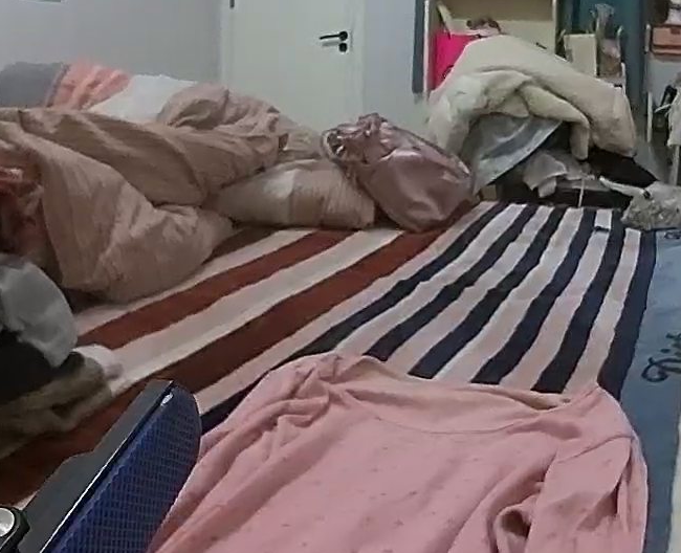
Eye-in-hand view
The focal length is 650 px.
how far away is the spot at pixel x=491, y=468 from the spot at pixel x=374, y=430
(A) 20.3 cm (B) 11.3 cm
(B)
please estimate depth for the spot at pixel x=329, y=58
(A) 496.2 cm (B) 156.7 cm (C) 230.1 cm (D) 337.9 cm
(D)
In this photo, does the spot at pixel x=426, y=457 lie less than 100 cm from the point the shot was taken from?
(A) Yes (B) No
(A)
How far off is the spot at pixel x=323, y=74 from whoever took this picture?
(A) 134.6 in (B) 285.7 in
(A)
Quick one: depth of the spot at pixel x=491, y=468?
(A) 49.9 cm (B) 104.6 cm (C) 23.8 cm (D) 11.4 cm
(A)
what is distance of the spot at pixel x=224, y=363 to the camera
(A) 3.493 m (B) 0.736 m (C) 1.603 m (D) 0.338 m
(B)
